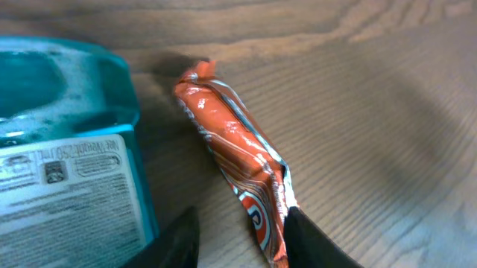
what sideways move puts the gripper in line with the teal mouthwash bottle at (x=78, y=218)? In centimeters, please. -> left by 4.9 centimeters
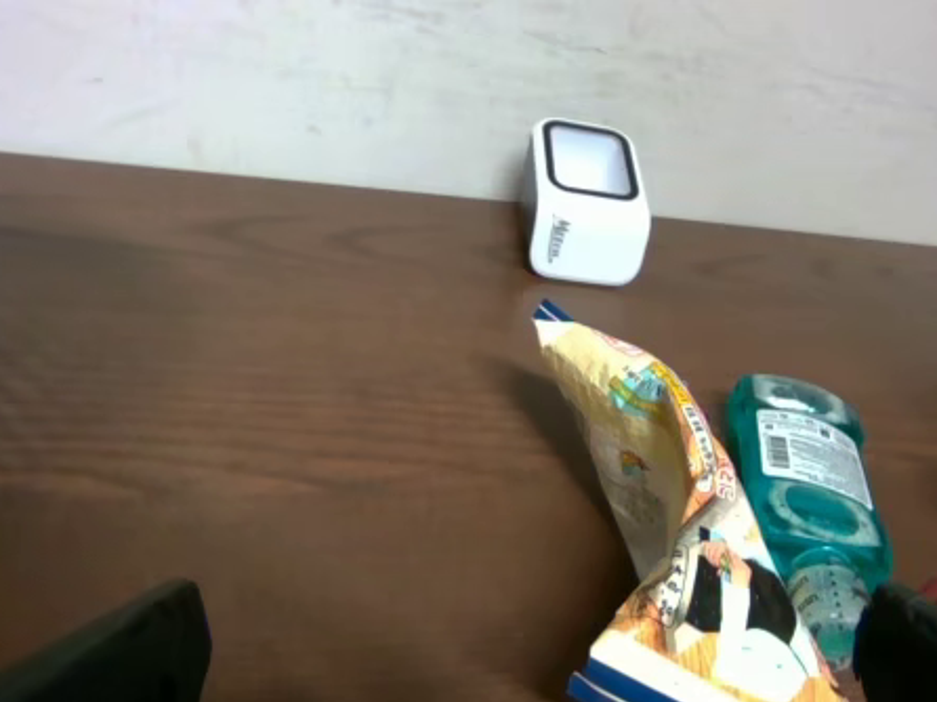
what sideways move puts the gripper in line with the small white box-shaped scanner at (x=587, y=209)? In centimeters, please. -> right by 4.2 centimeters
